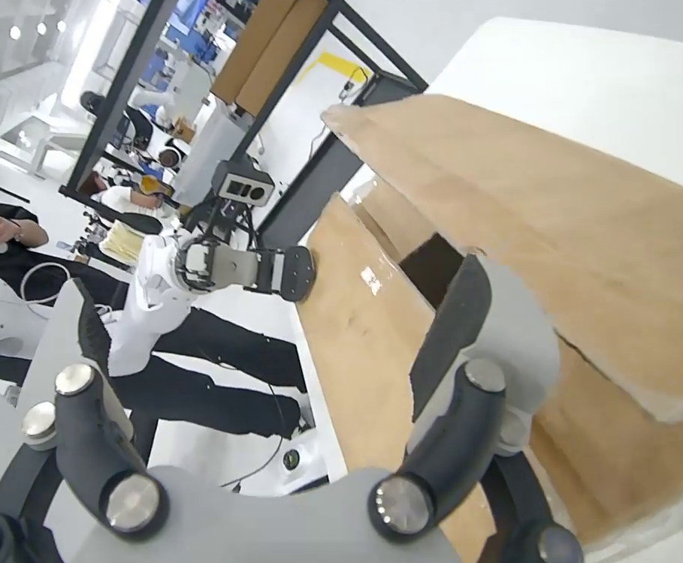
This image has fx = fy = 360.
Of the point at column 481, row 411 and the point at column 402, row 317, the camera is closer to the point at column 481, row 411.
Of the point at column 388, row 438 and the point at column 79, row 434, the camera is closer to the point at column 79, row 434.
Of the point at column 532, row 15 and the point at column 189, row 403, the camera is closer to the point at column 189, row 403.
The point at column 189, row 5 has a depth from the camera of 118 inches.
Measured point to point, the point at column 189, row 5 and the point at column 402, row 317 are 160 inches apart.
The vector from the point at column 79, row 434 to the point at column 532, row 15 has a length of 69 inches.
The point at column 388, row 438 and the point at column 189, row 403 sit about 34 inches from each other.
